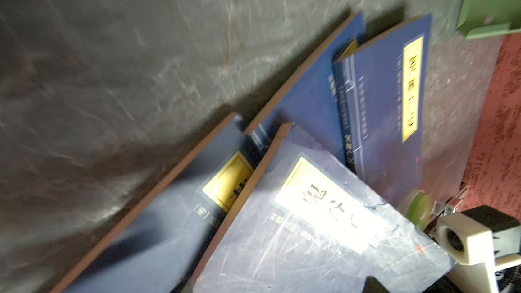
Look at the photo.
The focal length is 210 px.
Across, is the yellow title label @ (310, 195) bigger than 2 in? True or false?
Answer:
False
Looking at this photo, what's the depth of the yellow title label @ (310, 195) (inches)? Digits only.
Answer:
4.9
How far is the book @ (147, 254) from where the picture was taken (inches)? Digits only.
Answer:
4.3
